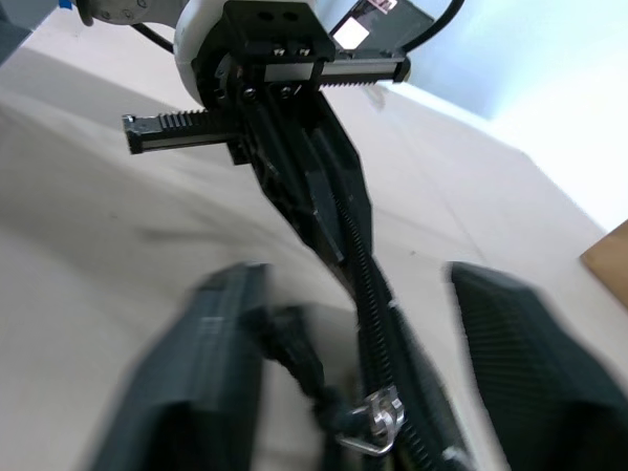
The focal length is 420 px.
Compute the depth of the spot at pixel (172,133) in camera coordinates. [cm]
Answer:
About 15.4 cm.
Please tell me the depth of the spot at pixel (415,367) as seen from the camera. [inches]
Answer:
About 3.7 in.
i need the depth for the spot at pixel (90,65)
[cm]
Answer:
About 31.1 cm.
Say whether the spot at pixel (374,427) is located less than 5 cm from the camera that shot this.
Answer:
No.
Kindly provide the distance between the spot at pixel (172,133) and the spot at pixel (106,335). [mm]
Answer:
About 82 mm.
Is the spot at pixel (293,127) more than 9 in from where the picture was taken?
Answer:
No.
